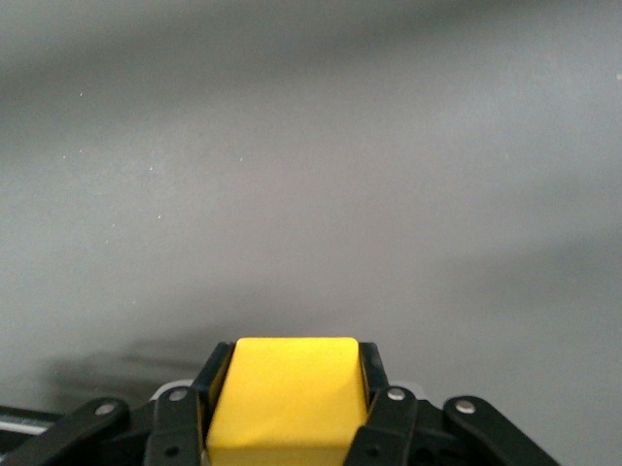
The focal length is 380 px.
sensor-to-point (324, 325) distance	18 in.
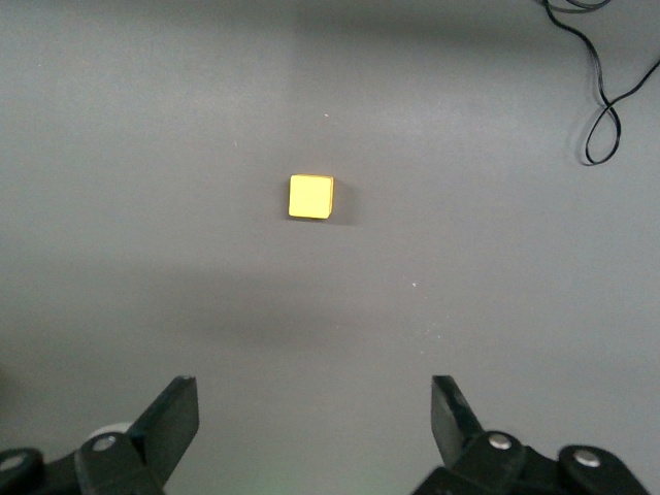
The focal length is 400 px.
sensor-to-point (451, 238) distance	21 in.
